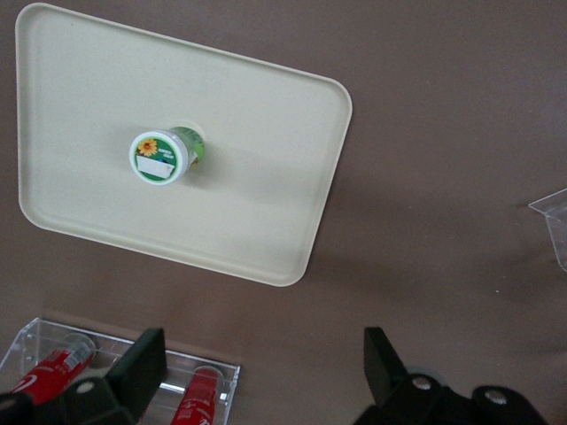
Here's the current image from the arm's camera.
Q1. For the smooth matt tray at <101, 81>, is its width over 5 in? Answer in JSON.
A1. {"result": true}

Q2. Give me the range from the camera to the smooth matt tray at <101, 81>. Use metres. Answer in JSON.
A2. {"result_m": 0.393}

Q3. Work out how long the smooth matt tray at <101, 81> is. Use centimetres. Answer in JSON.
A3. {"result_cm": 38.6}

